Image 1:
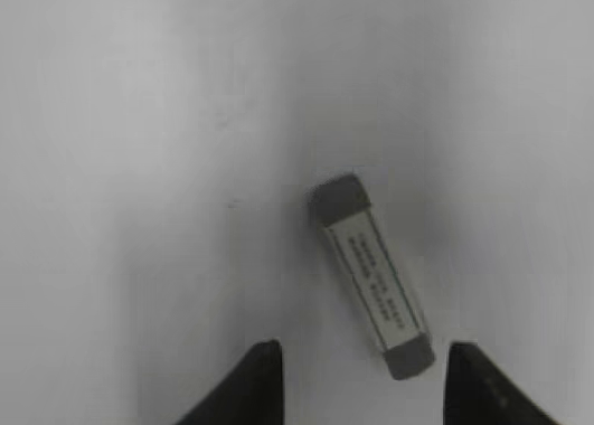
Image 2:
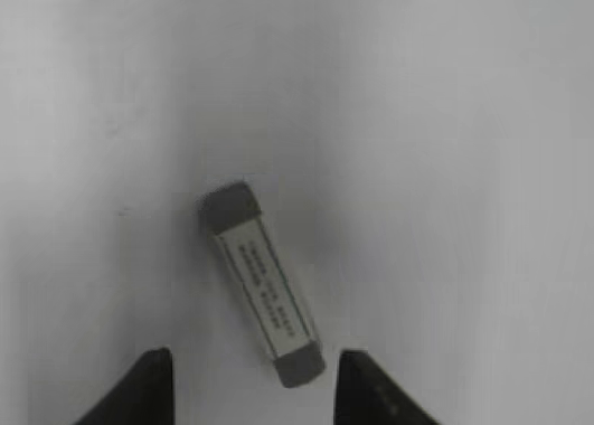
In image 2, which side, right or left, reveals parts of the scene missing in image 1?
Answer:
right
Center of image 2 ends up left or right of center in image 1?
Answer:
right
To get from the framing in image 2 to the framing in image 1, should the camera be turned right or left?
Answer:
left
